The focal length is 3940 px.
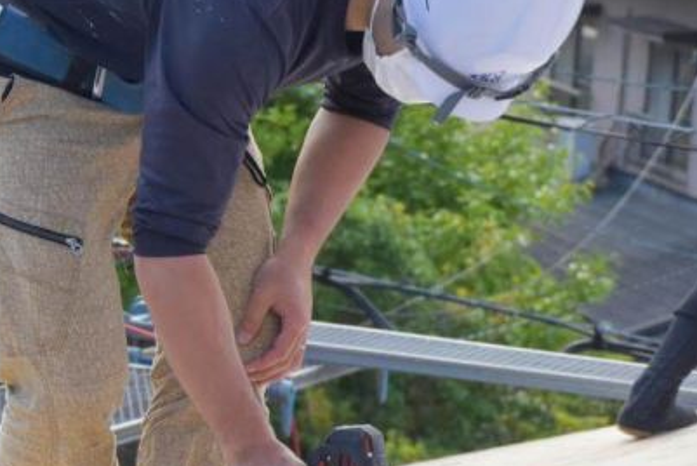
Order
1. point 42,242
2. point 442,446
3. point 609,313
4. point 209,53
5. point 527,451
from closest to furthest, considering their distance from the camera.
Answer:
point 209,53 → point 42,242 → point 527,451 → point 442,446 → point 609,313

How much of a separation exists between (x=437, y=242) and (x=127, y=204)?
3070 cm

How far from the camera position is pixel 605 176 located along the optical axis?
58375 mm

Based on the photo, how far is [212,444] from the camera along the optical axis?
6.20 metres

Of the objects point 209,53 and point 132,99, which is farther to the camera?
point 132,99

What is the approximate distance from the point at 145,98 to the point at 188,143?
315 mm

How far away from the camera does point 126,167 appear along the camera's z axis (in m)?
6.00

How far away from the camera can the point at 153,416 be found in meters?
6.20

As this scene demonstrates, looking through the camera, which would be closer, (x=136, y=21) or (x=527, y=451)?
(x=136, y=21)

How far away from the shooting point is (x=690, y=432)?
9.27 m

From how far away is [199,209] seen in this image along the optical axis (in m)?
5.06

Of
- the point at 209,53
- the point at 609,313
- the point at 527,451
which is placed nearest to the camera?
the point at 209,53

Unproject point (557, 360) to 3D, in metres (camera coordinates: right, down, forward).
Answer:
(0.64, 0.39, 12.12)

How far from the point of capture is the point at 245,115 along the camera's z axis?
5.14 m

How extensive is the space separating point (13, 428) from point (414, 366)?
588 cm

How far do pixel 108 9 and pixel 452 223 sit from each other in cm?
3158

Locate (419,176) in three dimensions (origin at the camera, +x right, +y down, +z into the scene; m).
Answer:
(0.72, -0.57, 39.94)

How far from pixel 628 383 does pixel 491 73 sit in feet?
21.7

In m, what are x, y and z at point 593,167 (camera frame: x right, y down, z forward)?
(3.51, -0.93, 56.59)

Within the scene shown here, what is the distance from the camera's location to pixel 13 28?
5.93m

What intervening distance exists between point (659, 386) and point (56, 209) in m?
3.53

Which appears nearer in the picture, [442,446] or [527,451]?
[527,451]

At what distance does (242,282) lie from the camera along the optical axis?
6.15 meters
